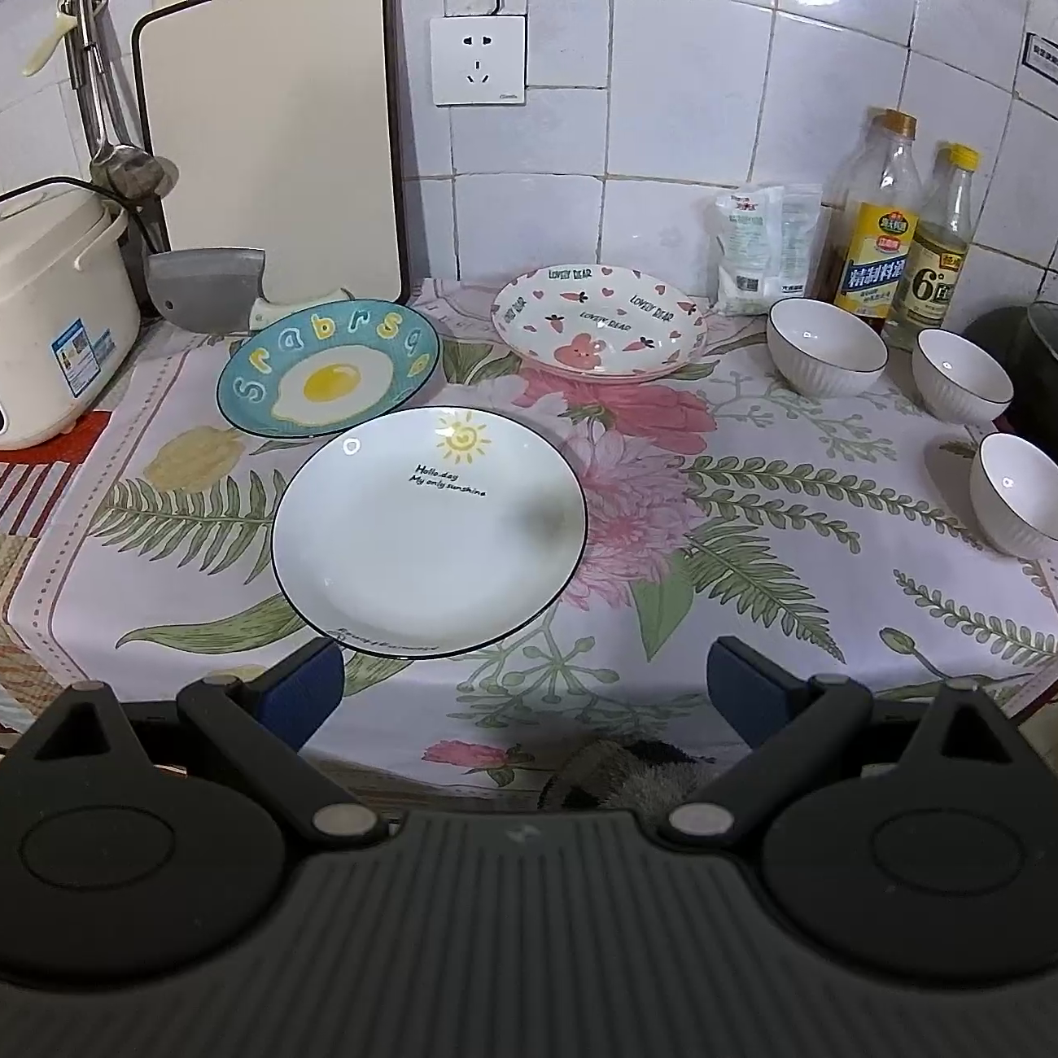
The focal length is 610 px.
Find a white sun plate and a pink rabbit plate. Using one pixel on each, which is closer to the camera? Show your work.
White sun plate: at (428, 530), depth ≈ 41.3 cm
Pink rabbit plate: at (597, 322), depth ≈ 57.4 cm
Depths: 41.3 < 57.4
Closer: white sun plate
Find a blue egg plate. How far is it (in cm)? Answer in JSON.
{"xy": [329, 371], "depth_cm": 52.8}
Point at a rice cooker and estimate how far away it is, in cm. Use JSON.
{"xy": [15, 325], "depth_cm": 38.2}
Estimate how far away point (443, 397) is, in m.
0.51
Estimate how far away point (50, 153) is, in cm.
46.4
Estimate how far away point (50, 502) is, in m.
0.43
